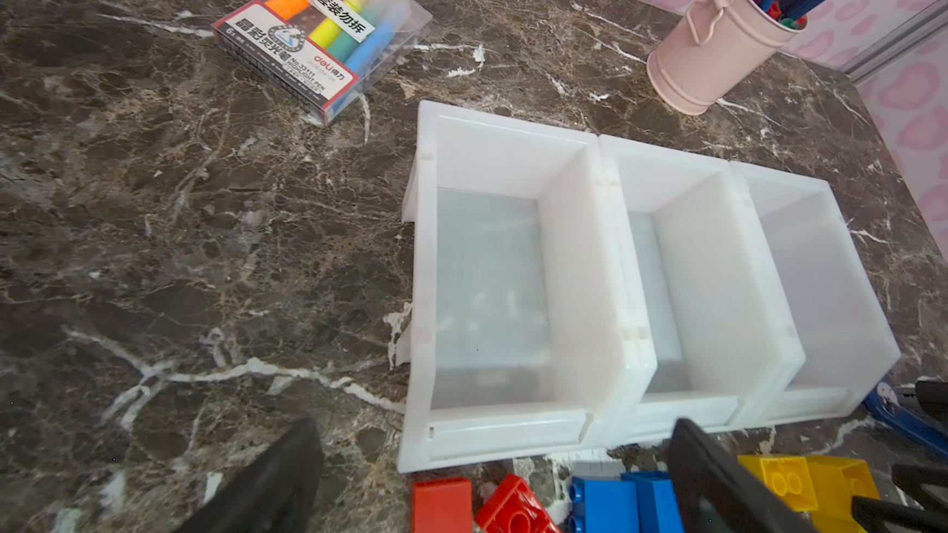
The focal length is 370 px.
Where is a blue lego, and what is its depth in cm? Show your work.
Location: (604, 520)
Edge pixels: (572, 512), (638, 512)
Span in the image = 638 − 572 = 66 px
Real span ≈ 4.2 cm
Distance = focal length × real span ÷ span in the image = 370 × 4.2 ÷ 66 = 23.5 cm
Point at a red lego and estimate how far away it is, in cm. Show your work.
Location: (441, 520)
Edge pixels: (412, 517), (472, 517)
Span in the image = 472 − 412 = 60 px
Real span ≈ 3.2 cm
Distance = focal length × real span ÷ span in the image = 370 × 3.2 ÷ 60 = 19.7 cm
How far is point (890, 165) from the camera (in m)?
0.560
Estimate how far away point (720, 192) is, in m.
0.288
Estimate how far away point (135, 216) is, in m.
0.212
